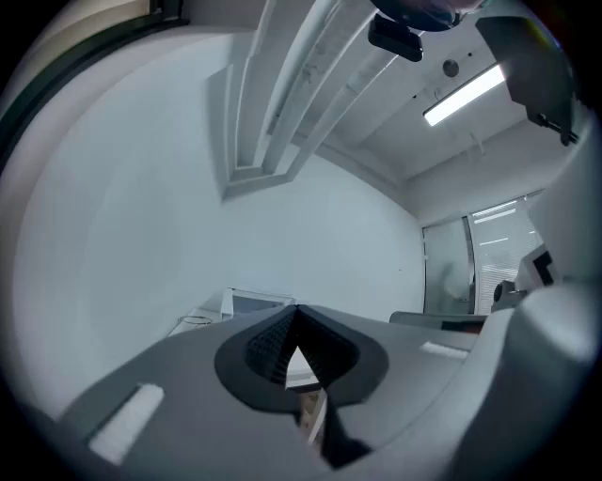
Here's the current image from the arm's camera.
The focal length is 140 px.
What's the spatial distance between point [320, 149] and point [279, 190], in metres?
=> 1.0 m
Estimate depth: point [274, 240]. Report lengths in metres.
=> 1.1 m
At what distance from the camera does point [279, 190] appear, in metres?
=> 1.3 m
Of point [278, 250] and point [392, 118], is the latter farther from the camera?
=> Yes
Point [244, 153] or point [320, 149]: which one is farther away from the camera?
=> Point [320, 149]
